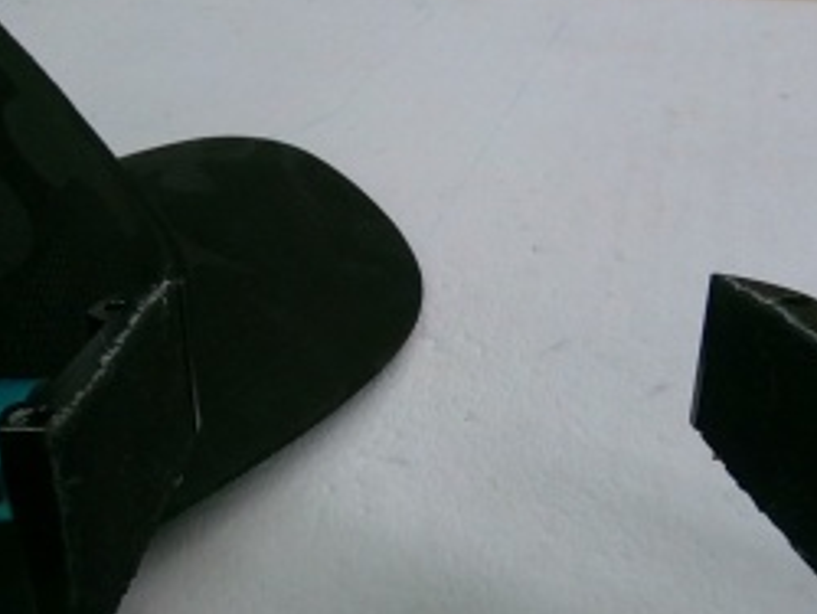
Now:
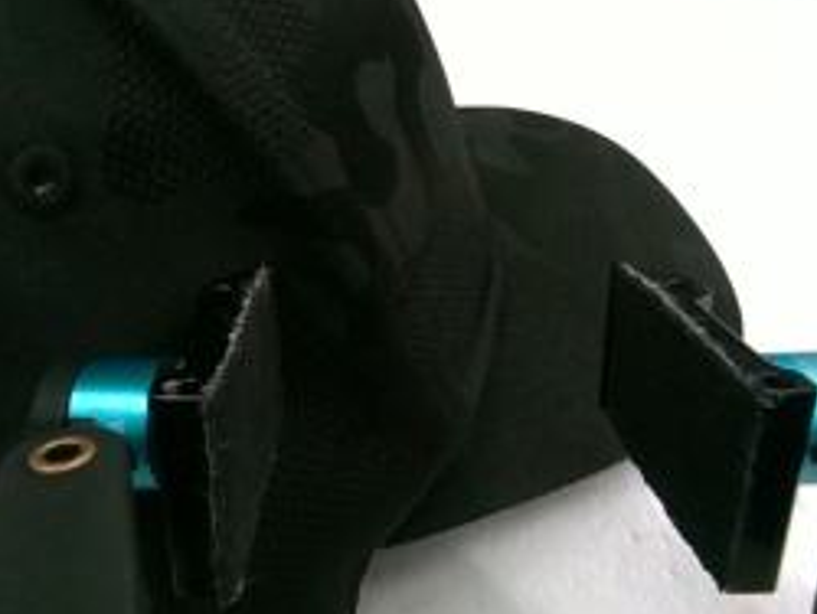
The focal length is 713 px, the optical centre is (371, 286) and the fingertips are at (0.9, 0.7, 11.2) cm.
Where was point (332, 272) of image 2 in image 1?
out of view
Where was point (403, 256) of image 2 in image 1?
[3, 269]
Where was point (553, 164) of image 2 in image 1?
[236, 179]
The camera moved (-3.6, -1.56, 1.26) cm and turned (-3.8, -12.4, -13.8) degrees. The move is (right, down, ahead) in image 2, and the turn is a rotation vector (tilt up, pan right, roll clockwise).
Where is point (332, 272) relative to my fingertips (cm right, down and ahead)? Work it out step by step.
In image 1: out of view, so can't triangulate
Depth by eye: about 11.7 cm
Right of the camera = (x - centre x) * depth / focal length = (332 - 371) * 11.7 / 713 = -0.6 cm
Down from the camera = (y - centre y) * depth / focal length = (272 - 286) * 11.7 / 713 = -0.2 cm
Offset = (right, down, depth) - fingertips = (-0.6, -0.2, 11.7) - (0.9, 0.7, 11.2) = (-1.5, -0.9, 0.5) cm
Would closing now pinch that exact spot? maybe
